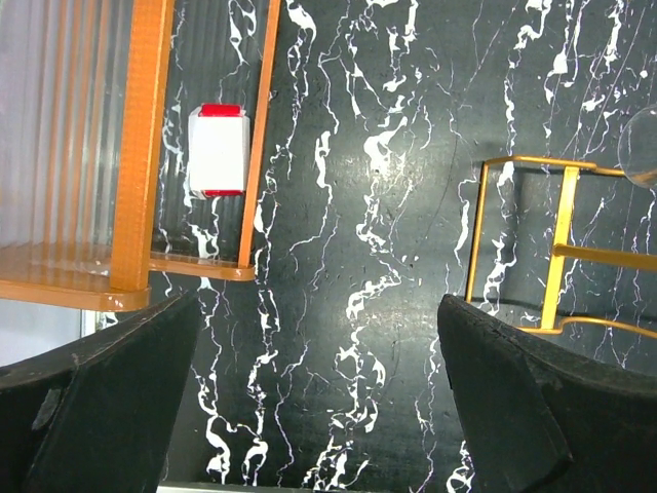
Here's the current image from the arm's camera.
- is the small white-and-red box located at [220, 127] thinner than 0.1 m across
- Yes.
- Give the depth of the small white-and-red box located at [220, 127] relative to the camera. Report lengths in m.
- 0.355 m from the camera.
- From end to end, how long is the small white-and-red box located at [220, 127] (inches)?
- I make the small white-and-red box located at [220, 127] about 3.2 in.
